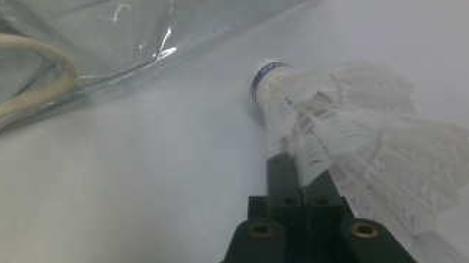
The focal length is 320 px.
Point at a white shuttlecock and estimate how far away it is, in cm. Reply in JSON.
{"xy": [395, 156], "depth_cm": 10.9}
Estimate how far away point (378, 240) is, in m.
0.068
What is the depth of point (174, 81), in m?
0.193
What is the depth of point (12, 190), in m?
0.158
